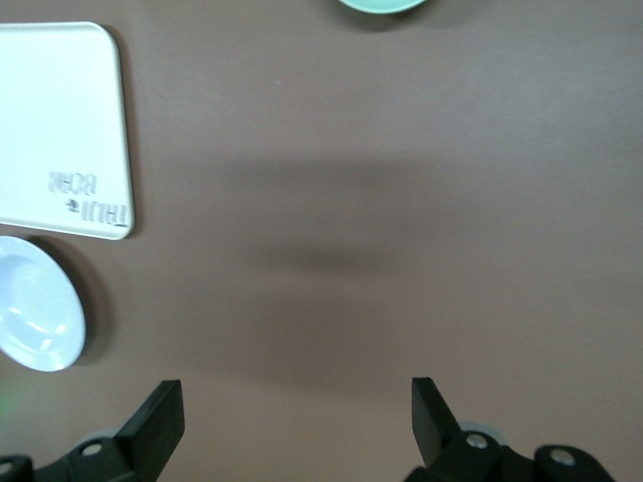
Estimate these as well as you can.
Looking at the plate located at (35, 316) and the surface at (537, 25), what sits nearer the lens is the surface at (537, 25).
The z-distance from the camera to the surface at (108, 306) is 578 millimetres.
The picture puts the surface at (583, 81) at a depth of 338 millimetres.
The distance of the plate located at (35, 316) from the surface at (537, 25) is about 773 millimetres.
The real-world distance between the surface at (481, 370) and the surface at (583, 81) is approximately 304 millimetres.
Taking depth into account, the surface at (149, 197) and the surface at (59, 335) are 294 millimetres apart.
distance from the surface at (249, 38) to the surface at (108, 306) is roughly 431 millimetres
